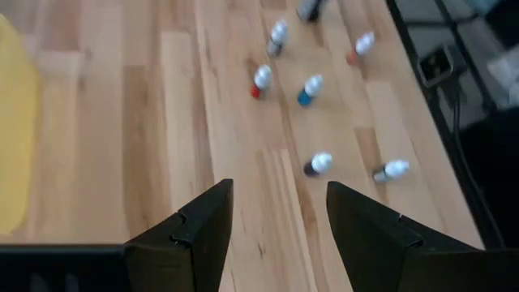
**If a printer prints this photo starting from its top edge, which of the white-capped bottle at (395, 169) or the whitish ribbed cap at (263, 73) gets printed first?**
the whitish ribbed cap

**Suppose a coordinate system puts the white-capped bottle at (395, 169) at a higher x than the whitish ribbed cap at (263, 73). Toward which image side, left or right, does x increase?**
right

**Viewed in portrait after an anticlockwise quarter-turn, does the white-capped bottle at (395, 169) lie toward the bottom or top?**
top

